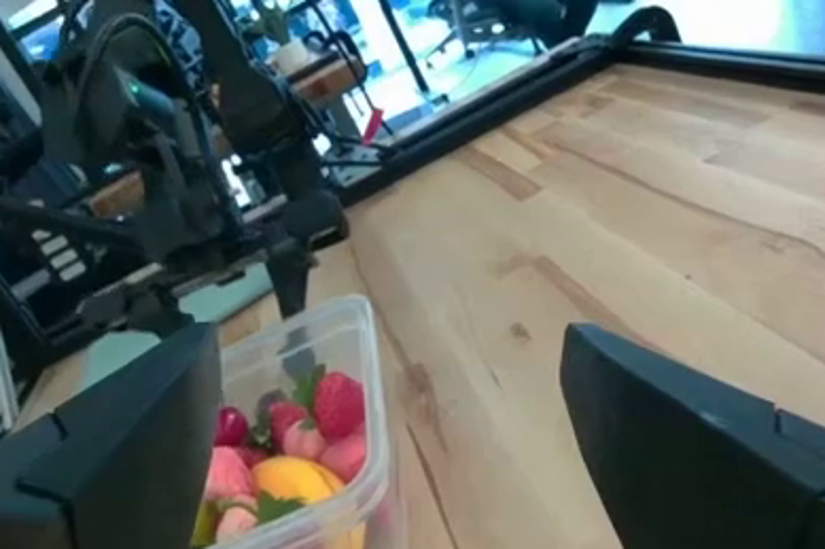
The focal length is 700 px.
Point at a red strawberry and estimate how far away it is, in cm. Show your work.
Pixel: (340, 399)
Opposite edges: (339, 374), (339, 437)
Size in pixels = 437 - 374 = 63 px
Actual size ≈ 3.2 cm
Distance = focal length × actual size / size in pixels = 700 × 3.2 / 63 = 35.6 cm
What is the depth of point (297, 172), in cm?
70.8
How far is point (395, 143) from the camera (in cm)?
81.1
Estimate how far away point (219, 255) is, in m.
0.447
